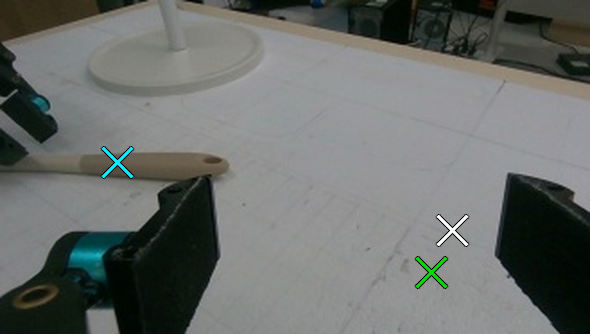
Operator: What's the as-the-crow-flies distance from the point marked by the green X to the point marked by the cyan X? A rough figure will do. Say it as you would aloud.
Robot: Nine inches.
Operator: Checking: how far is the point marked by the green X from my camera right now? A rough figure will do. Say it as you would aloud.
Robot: Nine inches.
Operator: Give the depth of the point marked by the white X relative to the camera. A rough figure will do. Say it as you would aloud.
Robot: Ten inches.
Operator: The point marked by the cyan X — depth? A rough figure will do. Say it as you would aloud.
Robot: Twelve inches.
